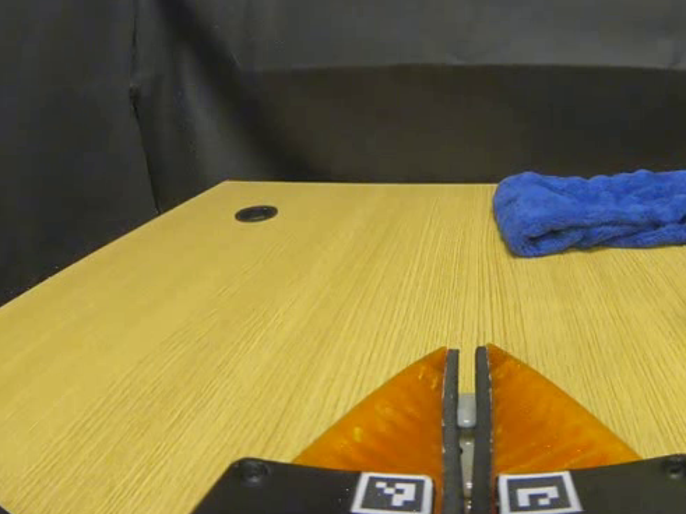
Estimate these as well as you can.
Guess how far the point at [465, 20] is from the lens.
About 0.480 m
Guess how far the point at [329, 172] is from the lens.
About 0.655 m
Guess how far the point at [97, 204] is from the lens.
About 0.689 m
Guess how far the point at [436, 284] is from the lens.
About 0.348 m
Guess how far the point at [421, 126] is from the lens.
About 0.568 m
Guess how far the point at [595, 238] is from the lens.
About 0.343 m
Depth of the point at [175, 380] from the viewer?
About 0.264 m
Any idea how far the point at [175, 380] is from the point at [595, 238]?
About 0.352 m
